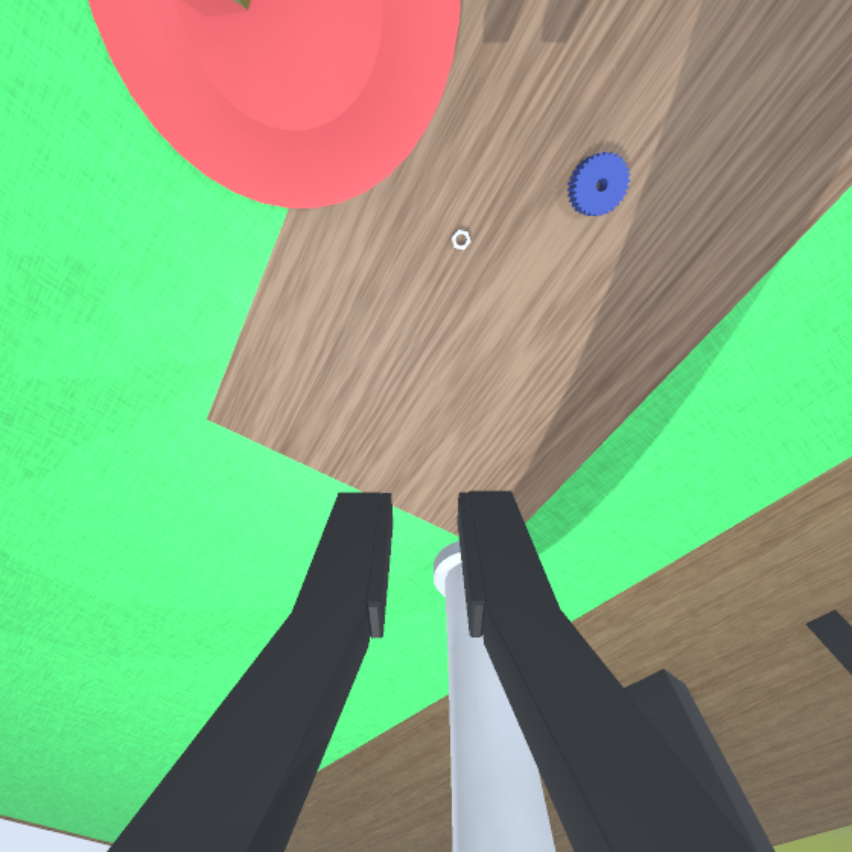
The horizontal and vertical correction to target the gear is 12.7 cm to the right and 7.4 cm up.
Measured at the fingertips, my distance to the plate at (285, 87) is 31.0 cm.
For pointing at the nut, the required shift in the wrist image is up.
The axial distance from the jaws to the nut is 26.4 cm.
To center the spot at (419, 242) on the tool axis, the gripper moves 0.3 cm to the left and 3.2 cm up.
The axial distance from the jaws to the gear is 25.5 cm.
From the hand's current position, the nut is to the right.
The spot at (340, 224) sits 28.3 cm from the gripper's fingertips.
